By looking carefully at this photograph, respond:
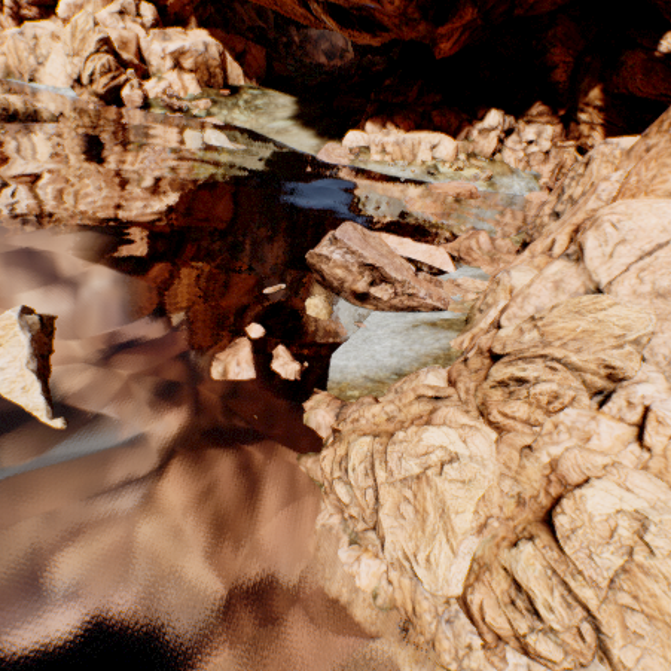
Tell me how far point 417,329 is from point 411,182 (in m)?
27.9

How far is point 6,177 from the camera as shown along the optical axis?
21.6 m

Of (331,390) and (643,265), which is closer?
(643,265)

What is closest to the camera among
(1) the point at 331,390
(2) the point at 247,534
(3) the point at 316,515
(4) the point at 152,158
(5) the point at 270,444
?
(2) the point at 247,534

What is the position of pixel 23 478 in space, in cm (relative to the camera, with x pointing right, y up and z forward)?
(-531, -239, 823)

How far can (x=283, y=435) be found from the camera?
403 inches

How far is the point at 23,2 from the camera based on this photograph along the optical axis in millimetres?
54336

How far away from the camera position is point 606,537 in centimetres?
642

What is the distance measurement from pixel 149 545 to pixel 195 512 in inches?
34.3

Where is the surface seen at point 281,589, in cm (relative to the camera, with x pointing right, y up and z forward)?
(-81, -375, 747)

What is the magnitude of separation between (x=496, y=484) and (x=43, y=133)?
36670 mm

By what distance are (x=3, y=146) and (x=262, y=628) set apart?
101ft

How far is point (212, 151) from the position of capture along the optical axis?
3587 cm

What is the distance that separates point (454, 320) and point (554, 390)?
24.6 feet

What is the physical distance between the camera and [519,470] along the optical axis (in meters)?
7.37

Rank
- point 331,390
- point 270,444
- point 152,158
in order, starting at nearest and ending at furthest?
point 270,444, point 331,390, point 152,158

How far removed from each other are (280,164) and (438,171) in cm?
1502

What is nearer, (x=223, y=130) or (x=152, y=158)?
(x=152, y=158)

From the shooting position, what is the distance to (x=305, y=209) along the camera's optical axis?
1027 inches

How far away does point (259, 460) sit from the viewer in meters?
9.54

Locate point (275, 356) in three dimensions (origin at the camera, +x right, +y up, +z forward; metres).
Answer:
(-1.58, -0.50, 12.64)

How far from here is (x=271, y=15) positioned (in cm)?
7306
